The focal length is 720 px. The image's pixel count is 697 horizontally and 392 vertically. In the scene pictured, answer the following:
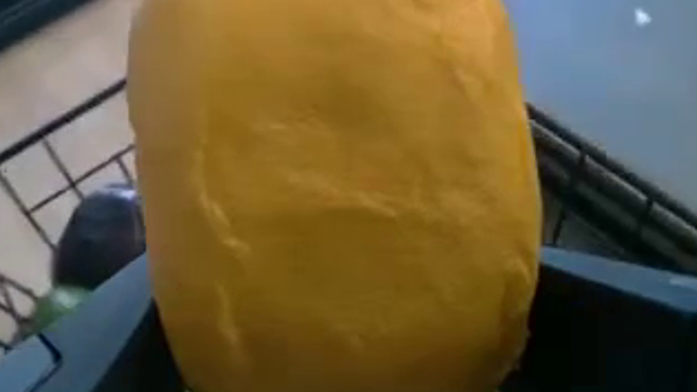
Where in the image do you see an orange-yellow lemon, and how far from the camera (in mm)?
[333, 147], 77 mm

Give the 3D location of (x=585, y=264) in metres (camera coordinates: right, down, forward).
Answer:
(0.028, 0.008, 0.091)

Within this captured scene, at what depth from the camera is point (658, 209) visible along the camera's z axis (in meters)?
0.39

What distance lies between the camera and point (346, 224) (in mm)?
77

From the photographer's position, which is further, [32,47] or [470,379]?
[32,47]

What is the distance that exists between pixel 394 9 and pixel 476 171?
0.064 feet

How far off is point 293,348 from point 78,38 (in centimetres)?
54.5

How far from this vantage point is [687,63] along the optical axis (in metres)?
1.62

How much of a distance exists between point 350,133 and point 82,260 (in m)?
0.26

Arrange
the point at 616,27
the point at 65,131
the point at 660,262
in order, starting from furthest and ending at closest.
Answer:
the point at 616,27 → the point at 65,131 → the point at 660,262

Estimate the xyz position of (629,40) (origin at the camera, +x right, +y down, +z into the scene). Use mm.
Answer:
(629, -354, 1682)

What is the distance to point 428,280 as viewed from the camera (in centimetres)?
7.9

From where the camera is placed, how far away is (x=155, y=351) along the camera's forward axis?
0.08 metres

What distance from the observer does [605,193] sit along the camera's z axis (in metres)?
0.40

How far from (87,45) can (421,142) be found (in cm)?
53.3

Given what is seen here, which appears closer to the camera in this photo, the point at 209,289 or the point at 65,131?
the point at 209,289

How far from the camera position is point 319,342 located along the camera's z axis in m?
0.08

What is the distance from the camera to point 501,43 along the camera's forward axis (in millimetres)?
83
